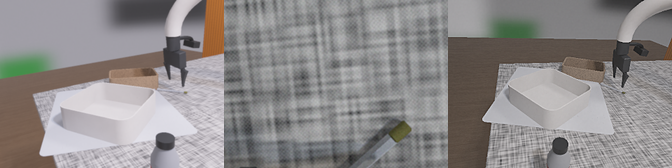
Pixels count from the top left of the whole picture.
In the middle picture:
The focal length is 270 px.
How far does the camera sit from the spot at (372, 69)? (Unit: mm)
Approx. 170 millimeters.
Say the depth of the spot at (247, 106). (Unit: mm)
Approx. 175 millimeters.
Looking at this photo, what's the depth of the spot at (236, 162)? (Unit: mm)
Approx. 178 millimeters.
